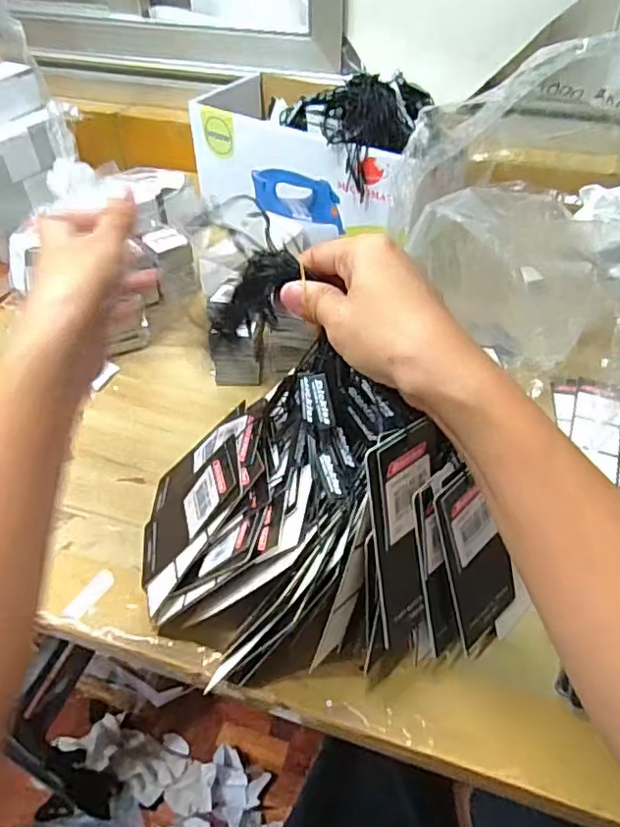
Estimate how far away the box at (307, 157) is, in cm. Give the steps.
Endpoints: (188, 114), (395, 199)
Actual size ≈ 24.3 cm
Size in the image = √((395 − 188)² + (199 − 114)²) = 224 px
Focal length ≈ 590 px
Distance from the camera = focal length × actual size / size in the image = 590 × 24.3 / 224 = 64.0 cm
